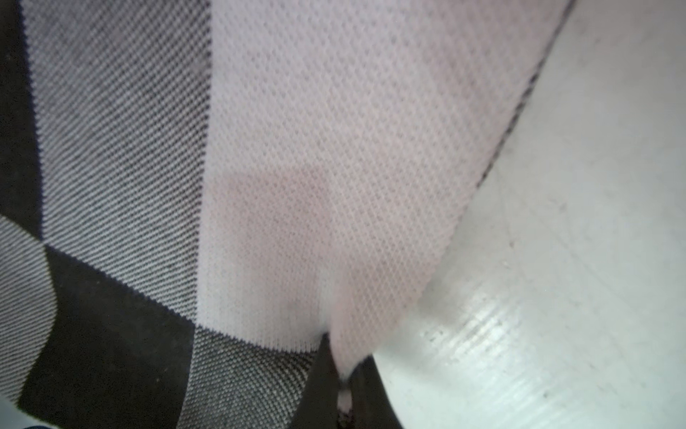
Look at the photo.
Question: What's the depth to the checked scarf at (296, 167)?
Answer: Approximately 6.7 cm.

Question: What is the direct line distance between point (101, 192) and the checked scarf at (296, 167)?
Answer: Approximately 6.9 cm.

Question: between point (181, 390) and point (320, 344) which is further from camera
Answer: Point (181, 390).

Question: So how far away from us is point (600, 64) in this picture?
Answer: Approximately 6.2 cm.

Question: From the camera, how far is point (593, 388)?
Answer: Approximately 8.4 cm.

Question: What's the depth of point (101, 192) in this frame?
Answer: Approximately 8.0 cm.

